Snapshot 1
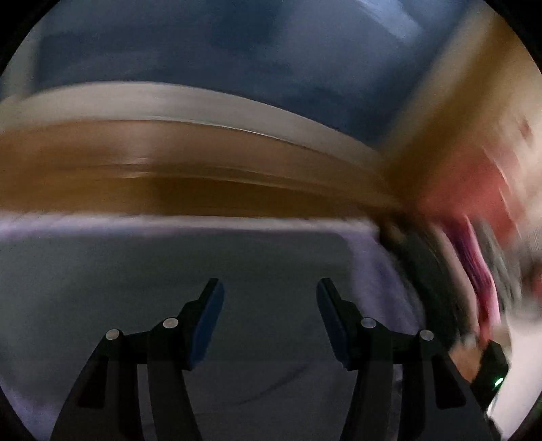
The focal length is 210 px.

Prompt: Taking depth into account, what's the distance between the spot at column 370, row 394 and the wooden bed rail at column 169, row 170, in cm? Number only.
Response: 24.9

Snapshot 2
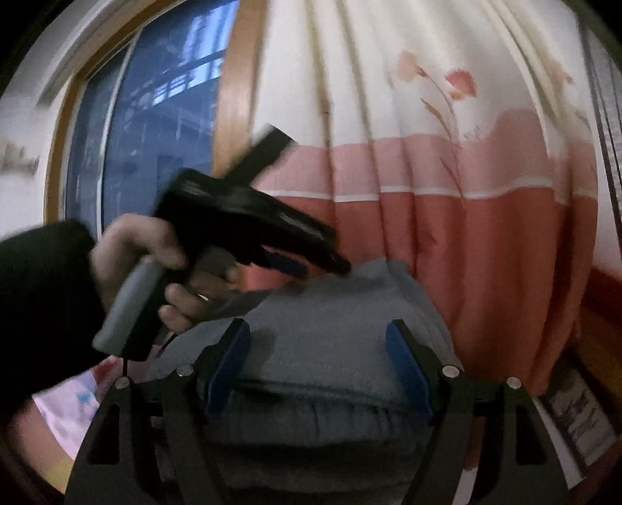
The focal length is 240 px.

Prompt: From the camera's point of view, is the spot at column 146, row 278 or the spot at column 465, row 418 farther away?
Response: spot at column 146, row 278

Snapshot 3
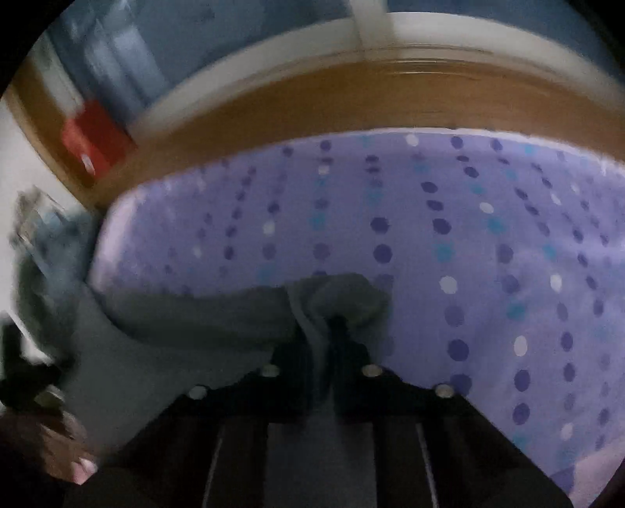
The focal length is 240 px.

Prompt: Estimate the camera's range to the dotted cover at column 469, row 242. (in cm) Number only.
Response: 14.5

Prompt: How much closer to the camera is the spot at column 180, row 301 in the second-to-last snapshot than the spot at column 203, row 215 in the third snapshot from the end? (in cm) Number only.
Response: 11.5

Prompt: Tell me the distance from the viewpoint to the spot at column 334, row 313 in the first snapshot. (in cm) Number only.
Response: 8.7

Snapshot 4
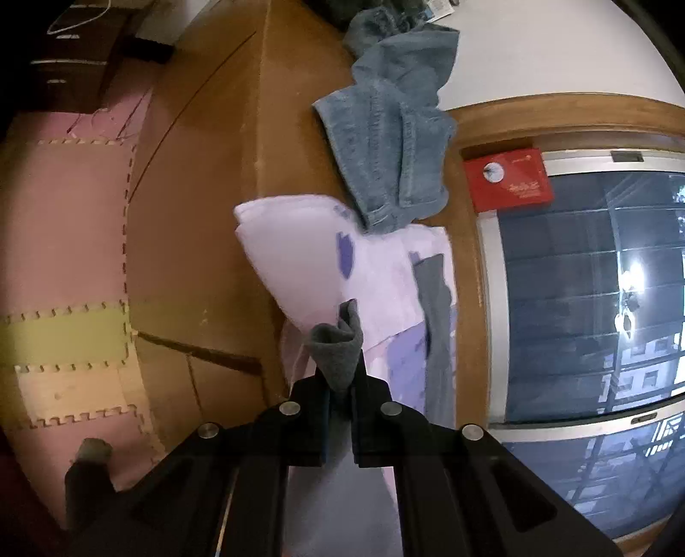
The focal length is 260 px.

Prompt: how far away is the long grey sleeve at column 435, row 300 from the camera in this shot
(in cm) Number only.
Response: 38.5

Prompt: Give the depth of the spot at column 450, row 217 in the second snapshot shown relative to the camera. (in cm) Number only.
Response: 22.6

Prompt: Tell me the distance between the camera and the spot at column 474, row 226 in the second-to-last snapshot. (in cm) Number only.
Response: 14.7

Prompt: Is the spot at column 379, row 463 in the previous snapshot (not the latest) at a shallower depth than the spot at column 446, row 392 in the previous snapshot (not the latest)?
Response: yes

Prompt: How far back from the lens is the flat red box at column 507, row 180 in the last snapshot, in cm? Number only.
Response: 45.0

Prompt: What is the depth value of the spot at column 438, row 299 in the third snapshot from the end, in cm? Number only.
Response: 23.7

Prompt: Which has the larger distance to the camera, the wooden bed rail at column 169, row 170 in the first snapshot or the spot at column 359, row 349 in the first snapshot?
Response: wooden bed rail at column 169, row 170 in the first snapshot

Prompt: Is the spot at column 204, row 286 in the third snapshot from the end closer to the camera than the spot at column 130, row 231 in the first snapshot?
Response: yes

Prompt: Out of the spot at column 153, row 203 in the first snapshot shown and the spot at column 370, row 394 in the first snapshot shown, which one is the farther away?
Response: spot at column 153, row 203 in the first snapshot shown

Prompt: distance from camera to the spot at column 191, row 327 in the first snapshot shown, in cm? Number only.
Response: 7.3

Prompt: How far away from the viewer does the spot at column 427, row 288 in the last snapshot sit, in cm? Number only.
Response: 36.3

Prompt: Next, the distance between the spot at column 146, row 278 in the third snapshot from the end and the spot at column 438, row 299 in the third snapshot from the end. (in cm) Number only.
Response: 27.6

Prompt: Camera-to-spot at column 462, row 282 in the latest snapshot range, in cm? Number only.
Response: 49.2

